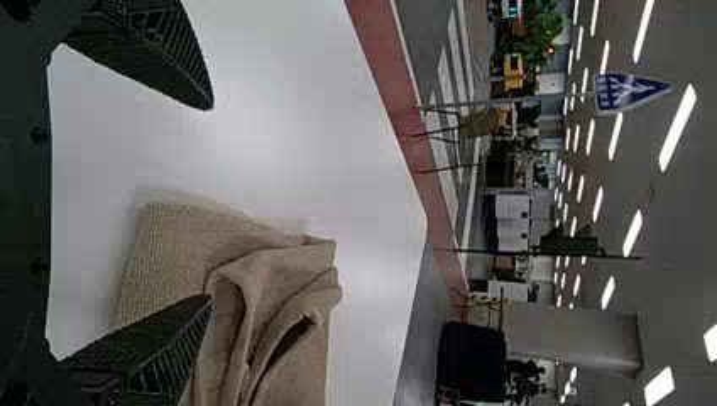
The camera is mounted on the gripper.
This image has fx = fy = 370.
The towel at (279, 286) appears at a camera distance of 35 centimetres.
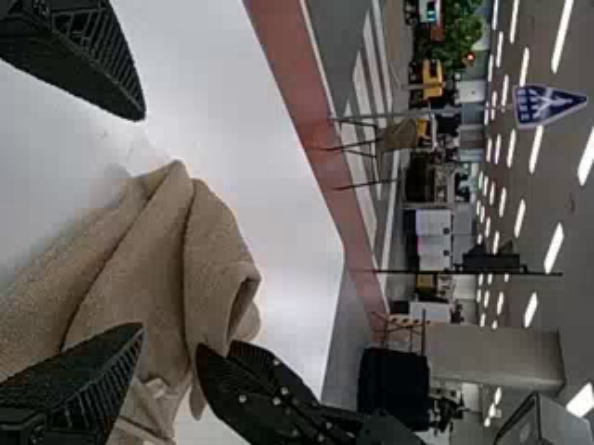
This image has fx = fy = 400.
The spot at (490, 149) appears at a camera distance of 792 centimetres.
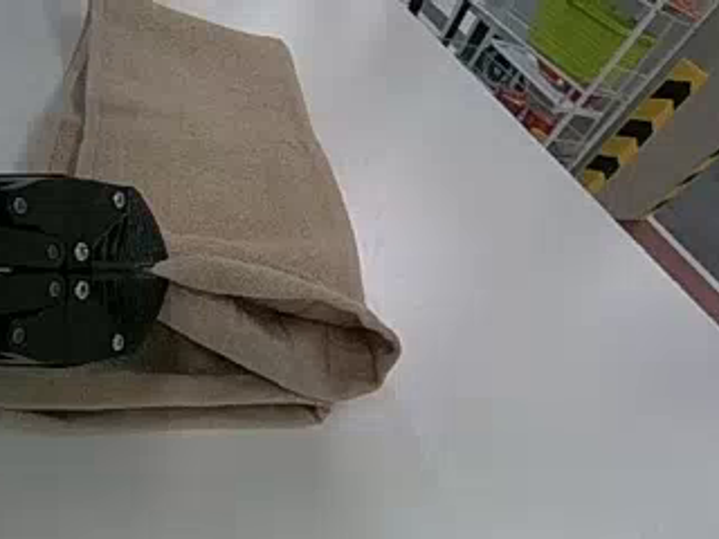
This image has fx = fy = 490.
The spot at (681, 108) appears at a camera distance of 217 centimetres.
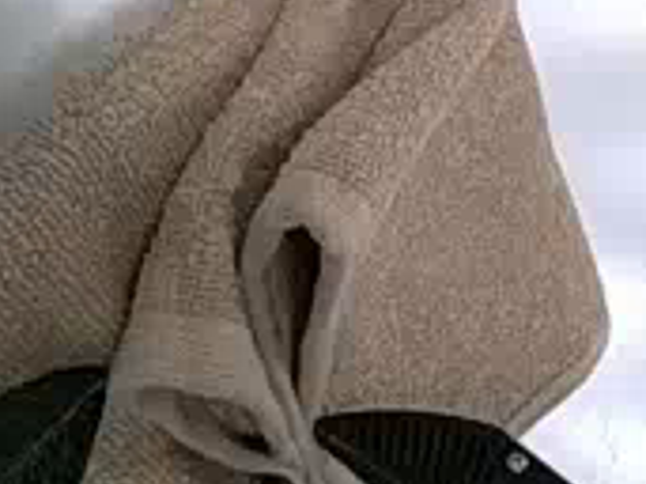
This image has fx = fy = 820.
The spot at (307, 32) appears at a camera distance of 21 centimetres.
